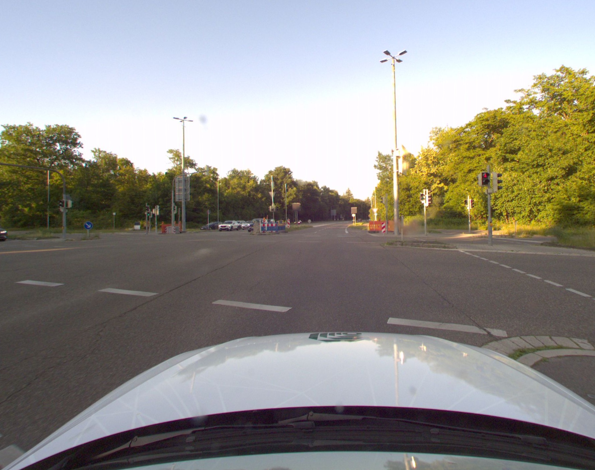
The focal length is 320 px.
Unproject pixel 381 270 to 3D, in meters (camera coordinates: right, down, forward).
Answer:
(2.24, 0.89, 8.31)

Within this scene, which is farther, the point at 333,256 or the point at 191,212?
the point at 191,212

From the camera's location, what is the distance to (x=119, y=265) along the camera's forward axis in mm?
11316

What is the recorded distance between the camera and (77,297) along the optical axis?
6805 millimetres

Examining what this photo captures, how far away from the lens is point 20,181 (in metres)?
58.5

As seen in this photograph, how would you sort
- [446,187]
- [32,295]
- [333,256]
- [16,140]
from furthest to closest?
[16,140] > [446,187] > [333,256] > [32,295]

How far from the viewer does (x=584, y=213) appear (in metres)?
26.2

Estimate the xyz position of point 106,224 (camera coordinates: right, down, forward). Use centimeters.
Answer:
(-3037, -196, 5583)

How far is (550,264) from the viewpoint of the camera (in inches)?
320

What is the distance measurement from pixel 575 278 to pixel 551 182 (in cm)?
3111

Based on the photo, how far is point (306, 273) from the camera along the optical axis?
327 inches

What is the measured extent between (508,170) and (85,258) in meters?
40.8

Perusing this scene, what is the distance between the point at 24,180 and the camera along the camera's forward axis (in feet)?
191

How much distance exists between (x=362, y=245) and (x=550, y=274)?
8.43 meters

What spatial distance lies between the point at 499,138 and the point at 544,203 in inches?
532

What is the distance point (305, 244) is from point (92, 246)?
40.7ft

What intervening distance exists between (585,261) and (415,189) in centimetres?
4392

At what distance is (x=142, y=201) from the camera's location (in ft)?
197

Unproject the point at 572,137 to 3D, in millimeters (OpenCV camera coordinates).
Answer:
(32840, -11386, 34170)

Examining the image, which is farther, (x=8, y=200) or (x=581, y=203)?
(x=8, y=200)

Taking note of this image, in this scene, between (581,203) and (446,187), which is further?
(446,187)

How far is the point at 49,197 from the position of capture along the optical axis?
199 ft

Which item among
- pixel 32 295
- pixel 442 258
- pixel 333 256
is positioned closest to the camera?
pixel 32 295
